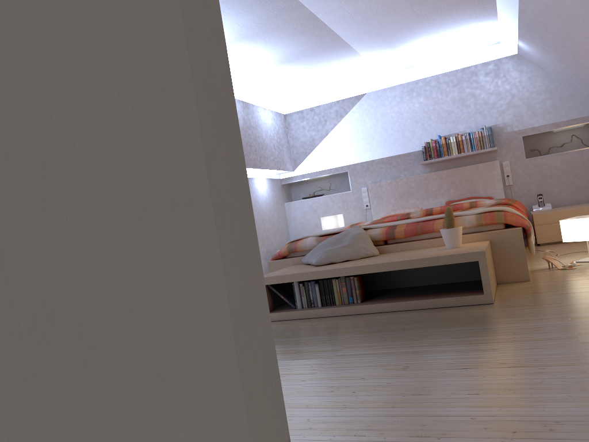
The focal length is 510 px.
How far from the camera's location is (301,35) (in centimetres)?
485

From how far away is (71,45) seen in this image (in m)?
1.46

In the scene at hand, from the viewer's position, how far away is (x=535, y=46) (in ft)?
17.4

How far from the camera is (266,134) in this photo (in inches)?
262

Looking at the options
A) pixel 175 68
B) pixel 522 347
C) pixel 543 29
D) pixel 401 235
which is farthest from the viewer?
pixel 543 29

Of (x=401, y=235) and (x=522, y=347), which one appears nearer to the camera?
(x=522, y=347)

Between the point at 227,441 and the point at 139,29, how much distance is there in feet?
3.64

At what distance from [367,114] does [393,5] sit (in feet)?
7.91

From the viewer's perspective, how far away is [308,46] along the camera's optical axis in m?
5.16

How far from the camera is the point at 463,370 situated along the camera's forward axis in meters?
1.87

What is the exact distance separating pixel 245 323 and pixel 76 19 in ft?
3.21

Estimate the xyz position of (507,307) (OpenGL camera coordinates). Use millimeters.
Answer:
(1152, -465, -2758)

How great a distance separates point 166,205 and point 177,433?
62 cm

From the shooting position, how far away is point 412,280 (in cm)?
361

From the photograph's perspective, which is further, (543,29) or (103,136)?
(543,29)

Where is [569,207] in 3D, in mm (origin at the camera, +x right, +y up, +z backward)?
(2977, 147, -5529)

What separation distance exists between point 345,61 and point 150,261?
196 inches

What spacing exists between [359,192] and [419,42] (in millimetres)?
2125

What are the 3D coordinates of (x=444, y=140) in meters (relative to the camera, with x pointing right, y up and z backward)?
(1.85, 0.99, -6.27)

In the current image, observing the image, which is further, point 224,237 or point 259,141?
point 259,141

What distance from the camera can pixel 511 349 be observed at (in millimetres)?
2019

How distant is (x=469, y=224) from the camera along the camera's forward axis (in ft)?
11.9

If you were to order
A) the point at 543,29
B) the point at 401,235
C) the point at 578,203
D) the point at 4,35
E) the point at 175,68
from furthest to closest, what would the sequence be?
the point at 578,203, the point at 543,29, the point at 401,235, the point at 4,35, the point at 175,68
